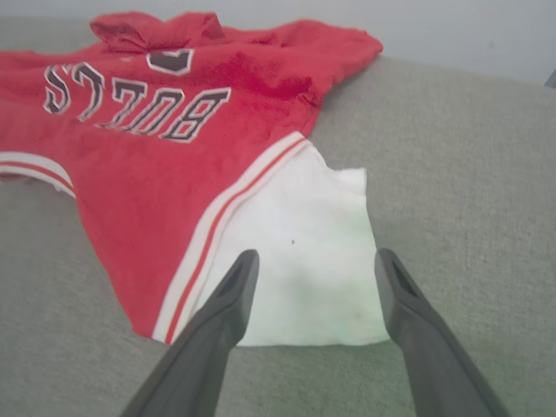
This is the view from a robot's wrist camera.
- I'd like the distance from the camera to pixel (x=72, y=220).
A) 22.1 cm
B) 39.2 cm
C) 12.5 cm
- A
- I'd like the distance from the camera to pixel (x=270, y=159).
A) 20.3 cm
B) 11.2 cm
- A
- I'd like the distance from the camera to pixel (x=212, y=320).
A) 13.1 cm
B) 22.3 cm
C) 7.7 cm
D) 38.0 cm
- C
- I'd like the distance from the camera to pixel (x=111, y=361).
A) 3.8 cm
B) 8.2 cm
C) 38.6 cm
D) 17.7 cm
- D
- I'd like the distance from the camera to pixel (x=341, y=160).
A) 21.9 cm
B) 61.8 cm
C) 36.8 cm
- A
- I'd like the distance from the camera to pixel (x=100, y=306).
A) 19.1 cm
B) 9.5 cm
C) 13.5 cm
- A
